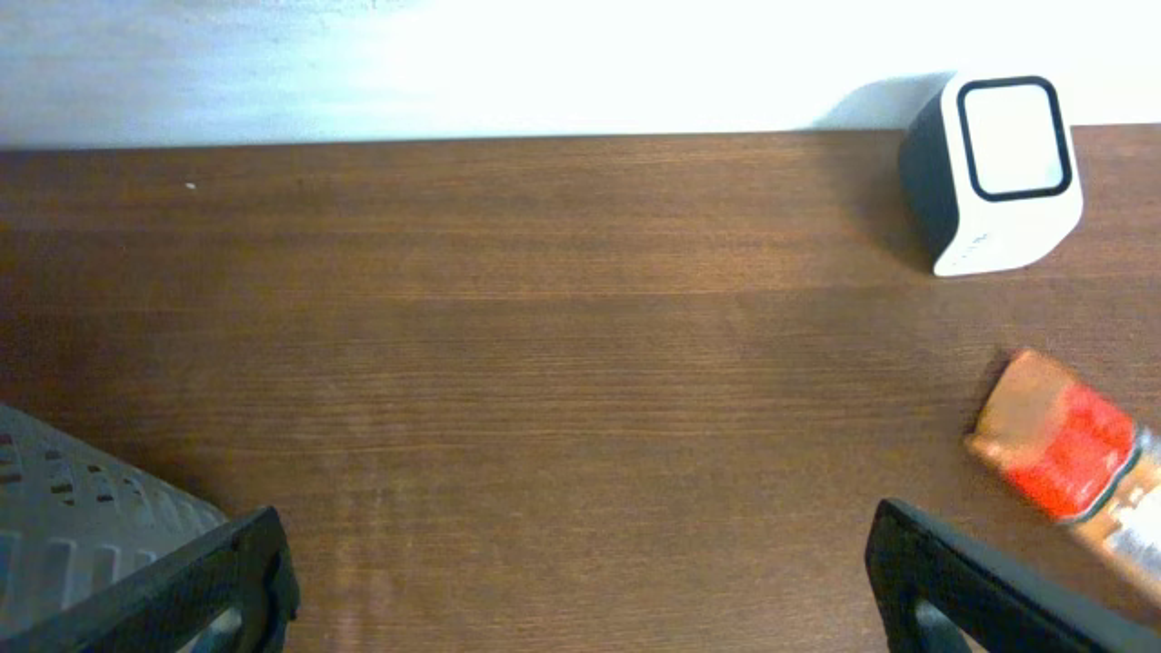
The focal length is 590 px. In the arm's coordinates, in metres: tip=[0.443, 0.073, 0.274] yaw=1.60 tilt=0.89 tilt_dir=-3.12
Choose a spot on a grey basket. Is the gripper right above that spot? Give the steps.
Grey basket: at (95, 517)
Where the gripper would land: (575, 584)
Gap right in the picture ≈ -0.180 m
Gap up in the picture ≈ 0.017 m
Picture right, in the arm's axes = (cos(yaw), sin(yaw)) = (cos(1.60), sin(1.60)) = (-0.029, 1.000)
Picture up, in the arm's axes = (-sin(yaw), cos(yaw)) = (-1.000, -0.029)
Move = gap right × picture right + gap up × picture up = -0.180 × (-0.029, 1.000) + 0.017 × (-1.000, -0.029) = (-0.012, -0.180) m
Goal = tip + move = (0.443, 0.073) + (-0.012, -0.180) = (0.431, -0.107) m
Distance to move = √((-0.012)² + (-0.180)²) = 0.180 m
Lined up (within 0.02 m)? 0.180 ≥ 0.02, so no
